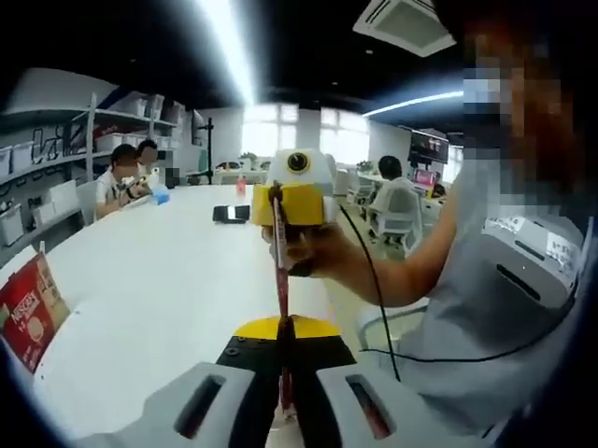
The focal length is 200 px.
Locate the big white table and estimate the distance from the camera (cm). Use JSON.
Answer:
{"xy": [159, 299], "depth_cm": 34.8}

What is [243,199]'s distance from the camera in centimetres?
123.6

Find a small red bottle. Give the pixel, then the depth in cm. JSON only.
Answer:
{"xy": [241, 186], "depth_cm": 137.3}

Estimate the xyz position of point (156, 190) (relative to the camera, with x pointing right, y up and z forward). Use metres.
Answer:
(-0.927, 0.239, 1.087)

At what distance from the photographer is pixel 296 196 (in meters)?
0.121

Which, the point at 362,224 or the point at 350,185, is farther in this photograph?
the point at 350,185

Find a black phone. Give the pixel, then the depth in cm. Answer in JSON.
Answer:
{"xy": [231, 214], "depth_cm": 83.8}

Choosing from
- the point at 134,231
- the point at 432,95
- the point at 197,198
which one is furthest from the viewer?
the point at 432,95

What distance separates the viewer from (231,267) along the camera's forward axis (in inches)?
20.05

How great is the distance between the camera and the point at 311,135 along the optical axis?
4.492 metres

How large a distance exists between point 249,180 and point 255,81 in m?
2.181

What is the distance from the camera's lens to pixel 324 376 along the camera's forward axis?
0.053m

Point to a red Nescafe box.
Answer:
(24,312)

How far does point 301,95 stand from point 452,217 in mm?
4635

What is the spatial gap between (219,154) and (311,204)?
16.067 ft

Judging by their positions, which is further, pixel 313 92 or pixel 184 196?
pixel 313 92

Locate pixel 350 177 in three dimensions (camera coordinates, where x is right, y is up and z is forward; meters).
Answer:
(1.358, 1.151, 4.469)

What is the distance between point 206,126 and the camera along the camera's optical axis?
1799mm

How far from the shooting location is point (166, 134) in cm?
308.0

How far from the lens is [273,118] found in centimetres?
426.4

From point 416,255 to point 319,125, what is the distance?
4.832 m

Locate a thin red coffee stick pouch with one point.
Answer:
(278, 280)
